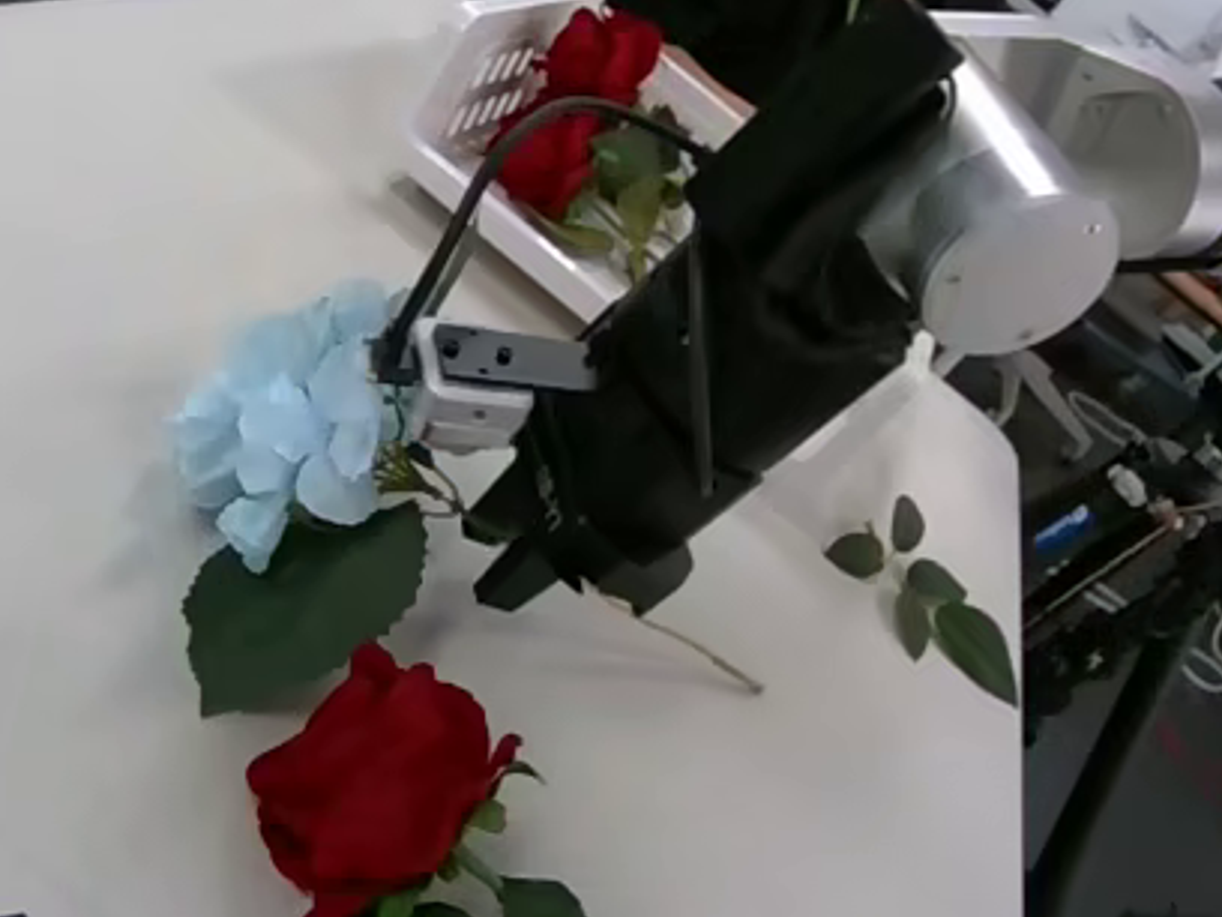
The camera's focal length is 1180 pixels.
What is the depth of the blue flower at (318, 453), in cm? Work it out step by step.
Real span: about 8.5 cm
Endpoints: (255, 325), (354, 524)
Span in pixels = sqrt((354 - 255)^2 + (524 - 325)^2) = 222 px
Distance = focal length * real span / span in pixels = 1180 * 8.5 / 222 = 45.2 cm
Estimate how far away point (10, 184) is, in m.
0.548
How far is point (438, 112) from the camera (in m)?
0.760
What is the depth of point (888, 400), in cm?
71.2
